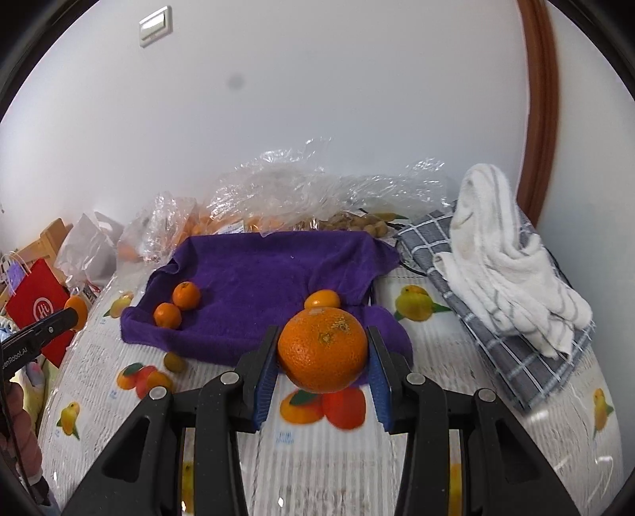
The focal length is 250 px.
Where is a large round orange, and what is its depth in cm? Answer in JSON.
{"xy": [322, 344], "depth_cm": 9.4}
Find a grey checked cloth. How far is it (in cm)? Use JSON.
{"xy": [519, 375], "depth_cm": 17.2}
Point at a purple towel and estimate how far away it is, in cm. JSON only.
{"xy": [254, 282], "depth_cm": 35.1}
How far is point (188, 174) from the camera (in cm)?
45.2
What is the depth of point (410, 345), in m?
0.24
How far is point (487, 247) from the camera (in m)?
0.25
